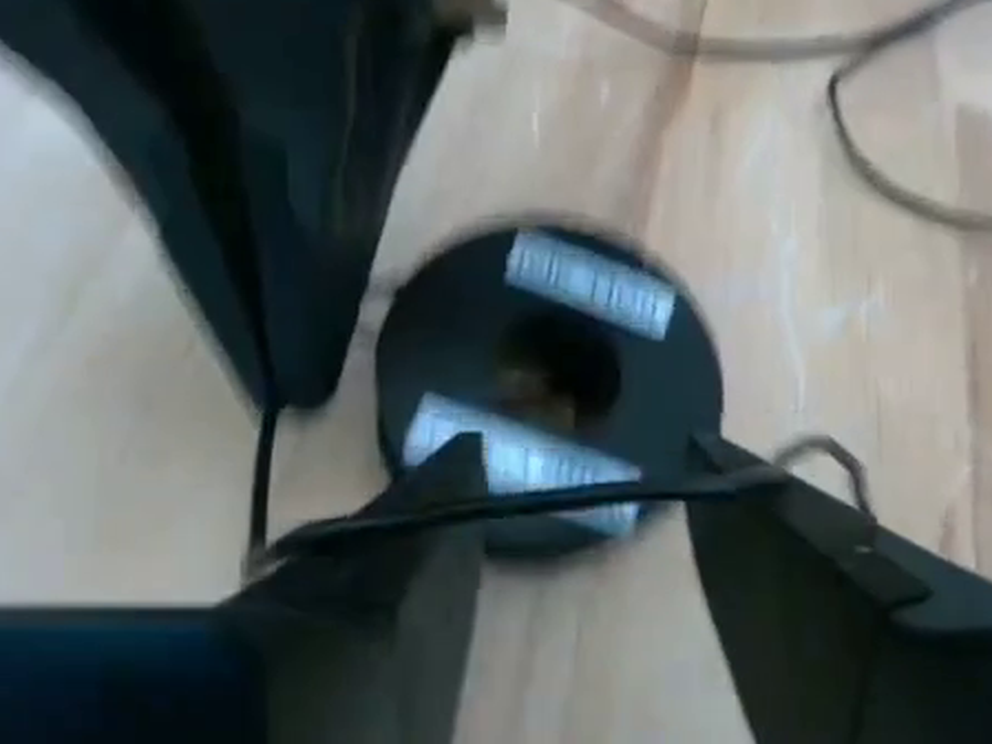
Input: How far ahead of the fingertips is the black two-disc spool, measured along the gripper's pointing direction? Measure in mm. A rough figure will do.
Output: 40 millimetres.
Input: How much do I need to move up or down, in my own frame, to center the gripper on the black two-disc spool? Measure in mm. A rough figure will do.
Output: Up: 4 millimetres.
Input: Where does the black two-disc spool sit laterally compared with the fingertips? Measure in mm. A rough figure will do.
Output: Left: 5 millimetres.
